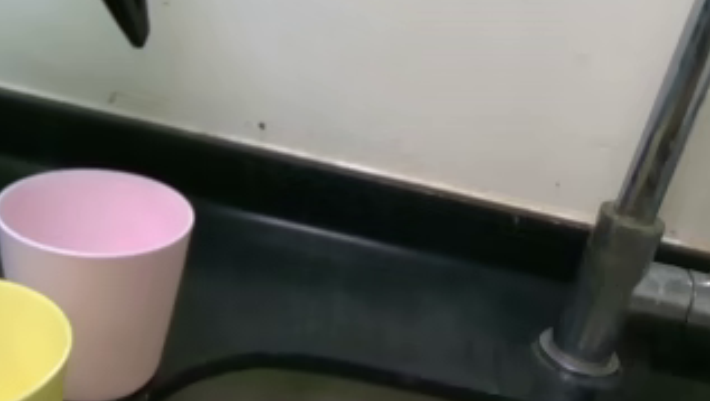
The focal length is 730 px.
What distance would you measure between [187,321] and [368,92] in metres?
0.20

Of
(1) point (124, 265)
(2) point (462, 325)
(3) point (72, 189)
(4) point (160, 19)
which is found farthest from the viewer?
(4) point (160, 19)

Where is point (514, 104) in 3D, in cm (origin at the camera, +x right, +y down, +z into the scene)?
(10.7, -6.4, 48.7)

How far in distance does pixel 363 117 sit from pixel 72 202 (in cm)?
21.5

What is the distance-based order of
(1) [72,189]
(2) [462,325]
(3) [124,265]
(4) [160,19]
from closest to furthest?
(3) [124,265] < (1) [72,189] < (2) [462,325] < (4) [160,19]

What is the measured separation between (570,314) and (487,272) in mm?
86

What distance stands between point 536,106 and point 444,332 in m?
0.17

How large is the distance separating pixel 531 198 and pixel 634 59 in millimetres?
114

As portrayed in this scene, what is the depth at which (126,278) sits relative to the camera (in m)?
0.29

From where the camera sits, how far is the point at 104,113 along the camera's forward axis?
19.80 inches

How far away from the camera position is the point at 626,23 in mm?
459

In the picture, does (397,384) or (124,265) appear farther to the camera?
(397,384)

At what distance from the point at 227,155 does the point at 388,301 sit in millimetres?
153

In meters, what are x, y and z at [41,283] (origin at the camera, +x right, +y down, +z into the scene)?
(-0.118, 0.032, 0.287)

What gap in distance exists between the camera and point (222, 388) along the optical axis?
33.2cm

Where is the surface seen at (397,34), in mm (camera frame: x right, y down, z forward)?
(29, -106, 480)

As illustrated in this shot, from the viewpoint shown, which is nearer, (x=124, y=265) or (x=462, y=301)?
(x=124, y=265)

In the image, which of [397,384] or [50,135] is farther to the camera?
[50,135]

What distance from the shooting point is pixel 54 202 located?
33.8cm

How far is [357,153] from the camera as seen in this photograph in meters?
0.51

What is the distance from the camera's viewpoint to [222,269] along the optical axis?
0.42m

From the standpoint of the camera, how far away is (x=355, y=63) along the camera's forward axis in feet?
1.61

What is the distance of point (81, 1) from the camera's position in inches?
19.57
